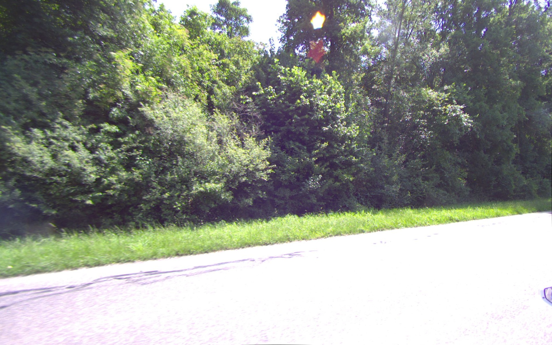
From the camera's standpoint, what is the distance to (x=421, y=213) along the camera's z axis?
32.2 feet

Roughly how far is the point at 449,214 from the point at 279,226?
6.64m

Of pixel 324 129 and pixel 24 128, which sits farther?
pixel 324 129

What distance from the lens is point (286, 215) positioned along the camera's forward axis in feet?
28.6

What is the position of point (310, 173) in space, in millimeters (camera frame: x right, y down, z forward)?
(1379, -32, 11941)

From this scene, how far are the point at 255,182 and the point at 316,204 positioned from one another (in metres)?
2.88

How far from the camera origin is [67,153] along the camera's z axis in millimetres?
6156

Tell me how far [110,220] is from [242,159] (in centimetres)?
629

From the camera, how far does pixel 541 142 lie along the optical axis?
91.8 feet

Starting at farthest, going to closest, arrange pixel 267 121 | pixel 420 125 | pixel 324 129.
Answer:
1. pixel 420 125
2. pixel 267 121
3. pixel 324 129

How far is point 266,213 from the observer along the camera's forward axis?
10104 millimetres

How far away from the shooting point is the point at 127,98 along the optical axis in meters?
8.05

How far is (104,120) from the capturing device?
26.7 ft

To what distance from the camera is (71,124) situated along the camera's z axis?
746 centimetres

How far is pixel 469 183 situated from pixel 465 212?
38.2 feet

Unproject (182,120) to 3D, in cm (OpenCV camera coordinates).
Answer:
(-286, -156, 843)

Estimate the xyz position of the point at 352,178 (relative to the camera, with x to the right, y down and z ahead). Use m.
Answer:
(2.99, 0.16, 11.35)

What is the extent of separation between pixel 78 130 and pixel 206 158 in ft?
10.9

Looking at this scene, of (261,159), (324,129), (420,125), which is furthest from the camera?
(420,125)

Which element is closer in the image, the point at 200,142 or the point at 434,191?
the point at 200,142

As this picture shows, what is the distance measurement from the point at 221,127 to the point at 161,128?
2041mm

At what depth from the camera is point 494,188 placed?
62.4 feet
